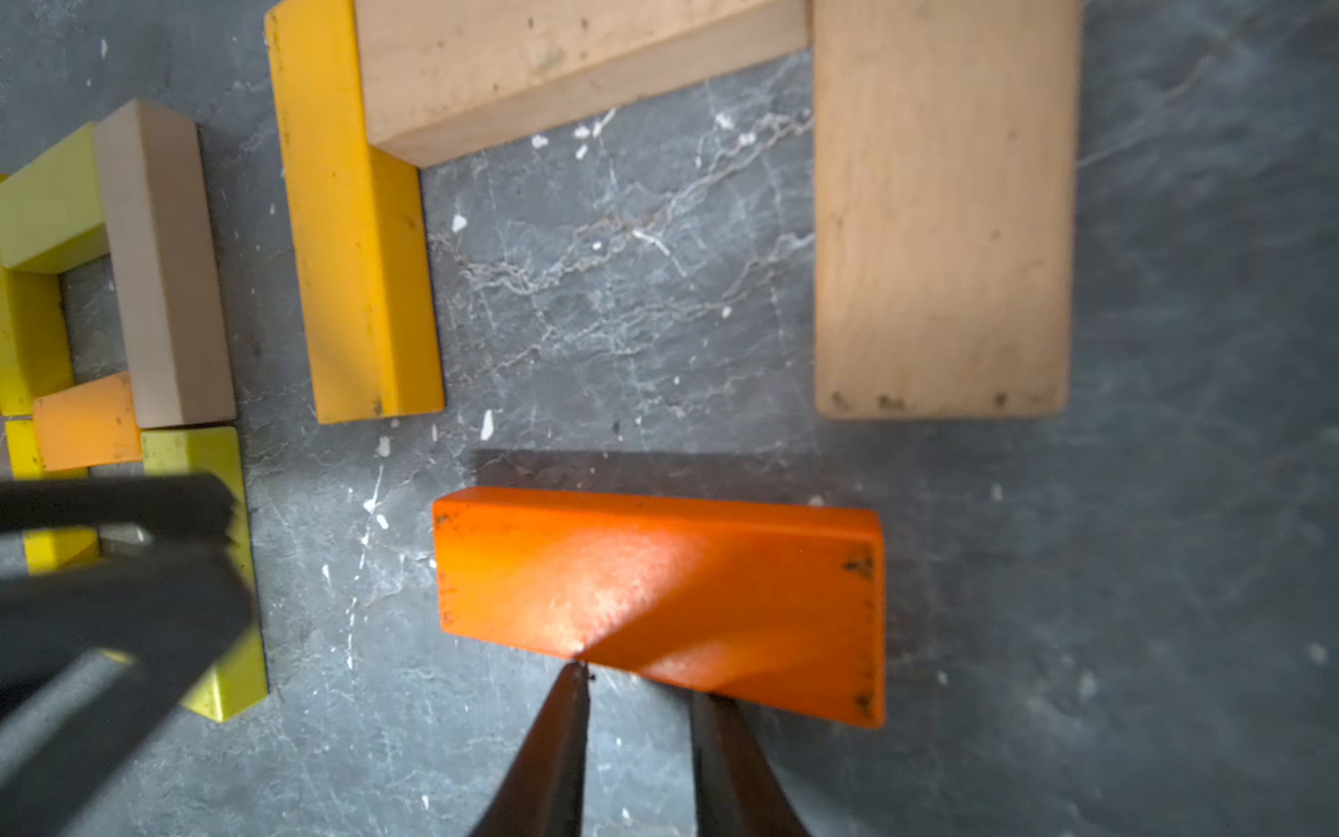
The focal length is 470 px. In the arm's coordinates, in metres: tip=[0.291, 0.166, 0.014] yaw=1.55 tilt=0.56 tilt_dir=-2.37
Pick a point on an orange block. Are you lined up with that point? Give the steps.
Orange block: pixel (660, 602)
Spot straight below the gripper: (661, 667)
Offset right in the picture: about 0.007 m
Offset up in the picture: about 0.022 m
Picture right, in the arm's axes = (cos(yaw), sin(yaw)) = (cos(1.55), sin(1.55)) = (0.021, 1.000)
Picture up, in the arm's axes = (-sin(yaw), cos(yaw)) = (-1.000, 0.021)
Move = offset right * picture right + offset up * picture up = 0.007 * (0.021, 1.000) + 0.022 * (-1.000, 0.021) = (-0.022, 0.007) m
New position = tip + move = (0.291, 0.166) + (-0.022, 0.007) = (0.269, 0.173) m
Length of the move = sqrt((-0.022)^2 + 0.007^2) = 0.023 m
Lined up (within 0.02 m)? 0.023 >= 0.02, so no
